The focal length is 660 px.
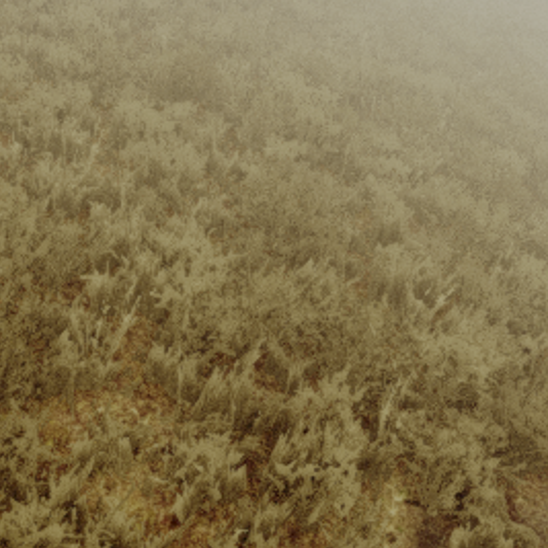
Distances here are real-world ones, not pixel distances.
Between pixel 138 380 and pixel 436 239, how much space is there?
272cm

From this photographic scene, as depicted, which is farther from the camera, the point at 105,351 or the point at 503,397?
the point at 503,397

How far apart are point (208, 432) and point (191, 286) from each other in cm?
88

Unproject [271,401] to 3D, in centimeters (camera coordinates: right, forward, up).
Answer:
(0, 375, -65)

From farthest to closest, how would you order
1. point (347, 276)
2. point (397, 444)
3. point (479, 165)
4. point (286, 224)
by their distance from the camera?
point (479, 165) → point (347, 276) → point (286, 224) → point (397, 444)

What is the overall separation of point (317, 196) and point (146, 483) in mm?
2968

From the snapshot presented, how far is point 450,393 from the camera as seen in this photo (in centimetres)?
446

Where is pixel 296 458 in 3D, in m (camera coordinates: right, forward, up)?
(0.13, 3.64, -0.92)

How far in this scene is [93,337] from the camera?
4104 mm

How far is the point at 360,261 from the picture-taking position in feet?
17.3

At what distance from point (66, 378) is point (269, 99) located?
354 centimetres

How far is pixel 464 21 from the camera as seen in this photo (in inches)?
462

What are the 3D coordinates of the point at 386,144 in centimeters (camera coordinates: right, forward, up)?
(123, 692, 142)

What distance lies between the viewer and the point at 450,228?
234 inches

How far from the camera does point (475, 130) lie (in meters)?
7.84

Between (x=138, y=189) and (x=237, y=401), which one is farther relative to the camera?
(x=138, y=189)

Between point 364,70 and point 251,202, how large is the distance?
11.0ft

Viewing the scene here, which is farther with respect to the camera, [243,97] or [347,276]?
[243,97]

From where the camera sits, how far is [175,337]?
4159mm

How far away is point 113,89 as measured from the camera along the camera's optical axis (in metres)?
5.99

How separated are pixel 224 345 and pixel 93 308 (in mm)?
841

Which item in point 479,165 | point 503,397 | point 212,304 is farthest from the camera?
point 479,165

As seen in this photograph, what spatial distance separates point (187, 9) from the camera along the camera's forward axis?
849cm
